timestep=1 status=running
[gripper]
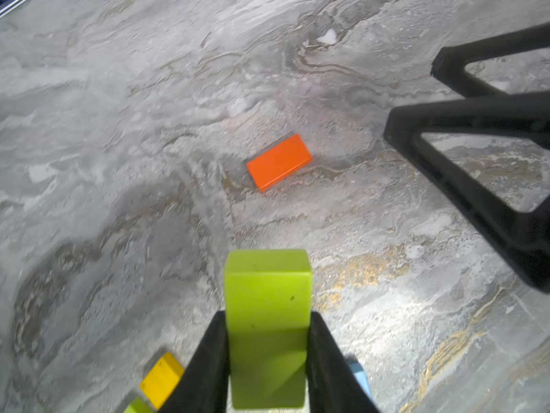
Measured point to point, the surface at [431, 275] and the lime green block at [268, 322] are 7.8 inches apart.
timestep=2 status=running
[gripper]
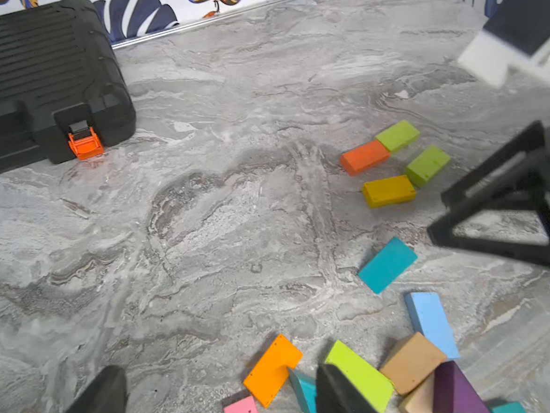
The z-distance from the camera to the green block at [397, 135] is 18.7 inches.
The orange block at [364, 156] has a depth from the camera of 17.8 inches.
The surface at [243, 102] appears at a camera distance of 19.7 inches.
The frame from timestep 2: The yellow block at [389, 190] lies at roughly 16.8 inches from the camera.
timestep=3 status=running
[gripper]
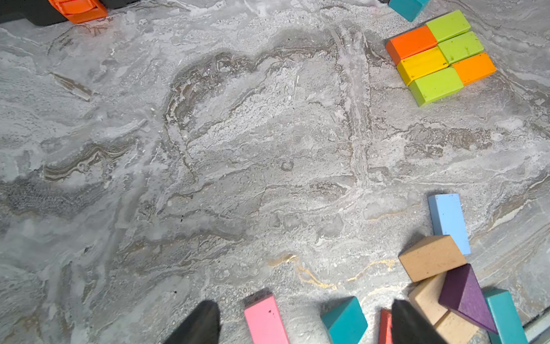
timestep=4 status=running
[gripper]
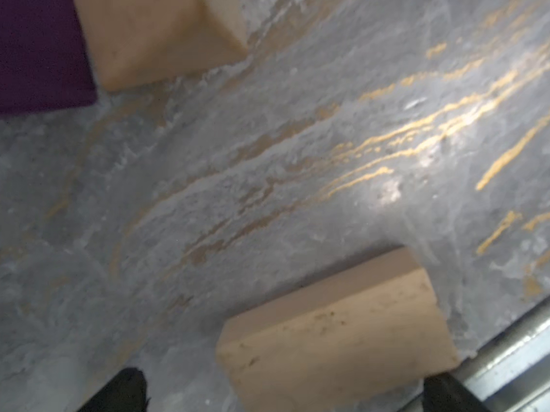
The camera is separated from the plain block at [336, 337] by 3.4 inches.
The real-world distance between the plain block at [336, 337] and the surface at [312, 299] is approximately 0.4 inches.
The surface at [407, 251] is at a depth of 3.5 inches.
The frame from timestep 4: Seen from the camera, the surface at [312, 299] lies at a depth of 3.5 inches.
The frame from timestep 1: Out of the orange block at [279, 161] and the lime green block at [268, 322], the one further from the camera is the orange block.
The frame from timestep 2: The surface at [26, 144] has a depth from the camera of 14.0 inches.
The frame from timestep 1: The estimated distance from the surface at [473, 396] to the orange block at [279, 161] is 9.7 inches.
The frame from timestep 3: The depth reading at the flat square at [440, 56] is 12.1 inches.
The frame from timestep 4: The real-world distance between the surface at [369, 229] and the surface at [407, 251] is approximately 0.5 inches.
